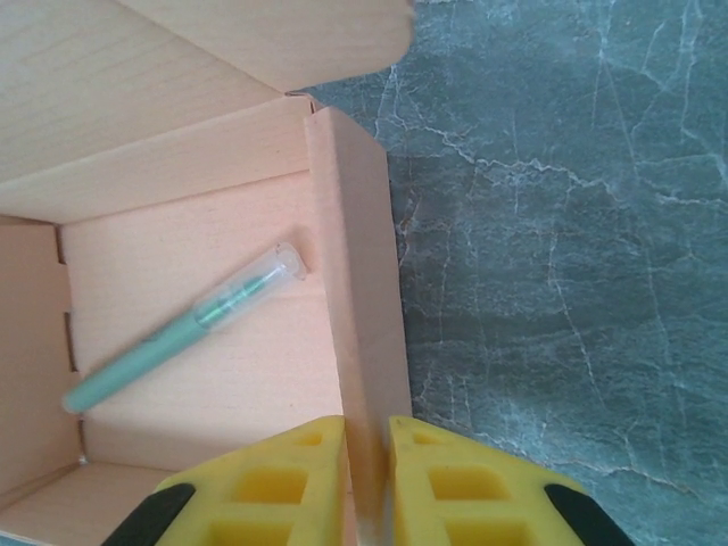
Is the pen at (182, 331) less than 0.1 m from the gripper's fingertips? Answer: Yep.
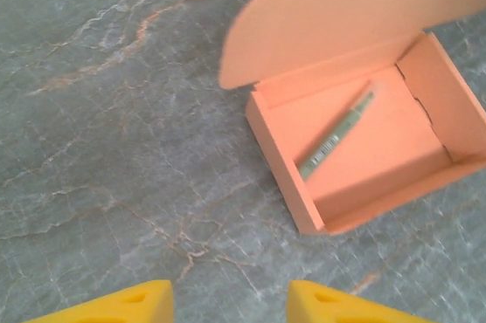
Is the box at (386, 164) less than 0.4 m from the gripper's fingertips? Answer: Yep.
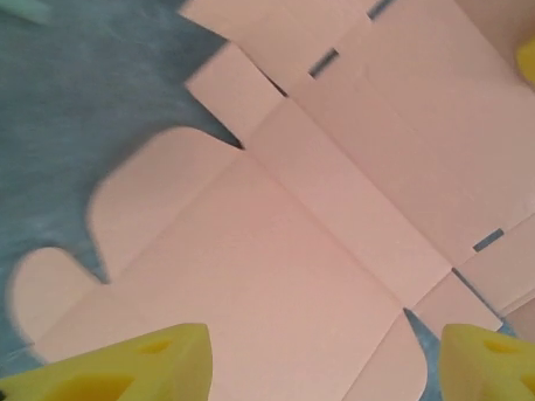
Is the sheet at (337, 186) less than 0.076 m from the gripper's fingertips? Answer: Nope.
